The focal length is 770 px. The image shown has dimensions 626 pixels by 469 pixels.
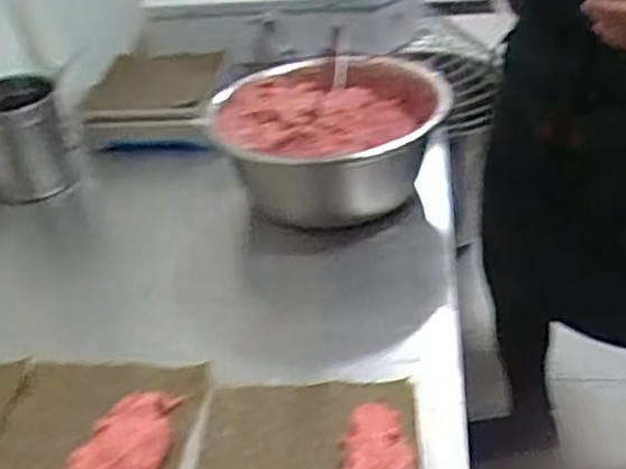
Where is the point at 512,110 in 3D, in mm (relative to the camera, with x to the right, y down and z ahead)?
(284, -176, 1093)

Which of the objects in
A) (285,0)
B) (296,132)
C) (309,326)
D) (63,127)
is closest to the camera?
(309,326)

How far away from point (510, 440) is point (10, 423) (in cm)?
113.4

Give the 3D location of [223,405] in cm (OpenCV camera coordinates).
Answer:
(-8.0, 15.4, 69.4)

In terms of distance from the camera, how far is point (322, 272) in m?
0.86

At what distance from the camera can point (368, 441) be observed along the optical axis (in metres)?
0.61

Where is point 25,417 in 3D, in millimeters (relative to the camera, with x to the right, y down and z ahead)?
(-261, 166, 703)

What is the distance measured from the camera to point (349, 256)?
2.851ft

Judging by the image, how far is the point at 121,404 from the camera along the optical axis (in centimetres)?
68.6

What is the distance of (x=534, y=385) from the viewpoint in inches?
61.26

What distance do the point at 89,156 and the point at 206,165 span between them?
0.546 feet

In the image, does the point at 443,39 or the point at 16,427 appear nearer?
the point at 16,427

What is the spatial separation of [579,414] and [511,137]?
75.4cm

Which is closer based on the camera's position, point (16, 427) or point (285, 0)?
point (16, 427)

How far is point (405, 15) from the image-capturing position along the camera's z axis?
4.833 feet

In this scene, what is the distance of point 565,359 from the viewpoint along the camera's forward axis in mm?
1540

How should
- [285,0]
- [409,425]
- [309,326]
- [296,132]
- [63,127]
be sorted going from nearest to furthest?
[409,425]
[309,326]
[296,132]
[63,127]
[285,0]

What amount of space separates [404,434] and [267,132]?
1.348 ft

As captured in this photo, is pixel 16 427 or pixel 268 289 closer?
pixel 16 427

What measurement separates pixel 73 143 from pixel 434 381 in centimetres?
64.8

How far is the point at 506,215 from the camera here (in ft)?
4.14

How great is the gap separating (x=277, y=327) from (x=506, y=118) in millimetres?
495

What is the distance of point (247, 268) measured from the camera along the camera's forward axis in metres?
0.86
